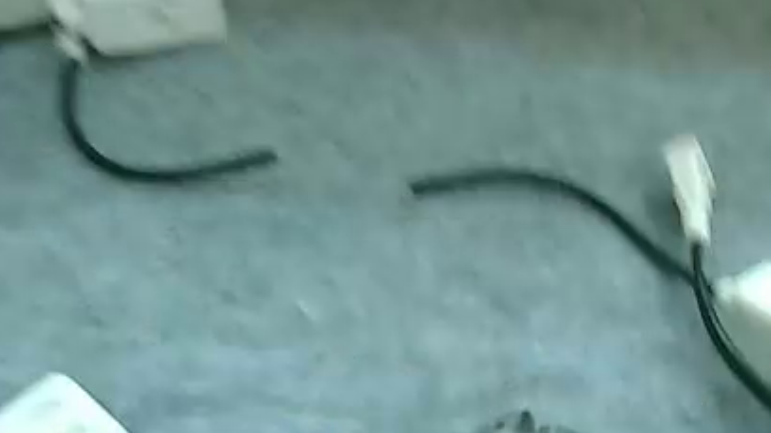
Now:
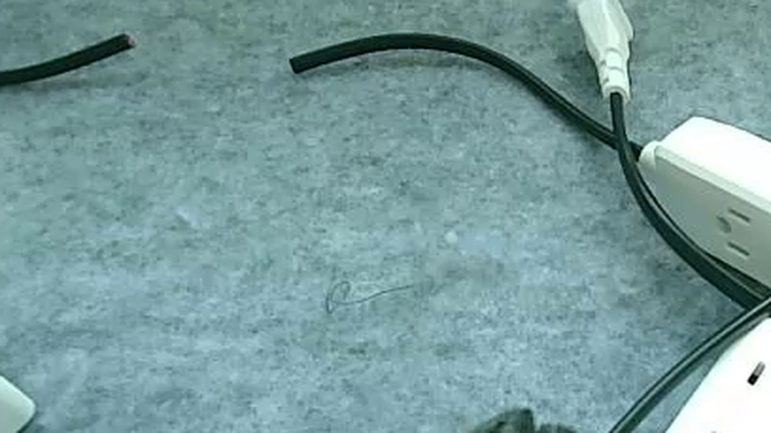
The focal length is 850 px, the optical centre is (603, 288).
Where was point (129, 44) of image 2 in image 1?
[272, 155]
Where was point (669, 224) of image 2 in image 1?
[736, 355]
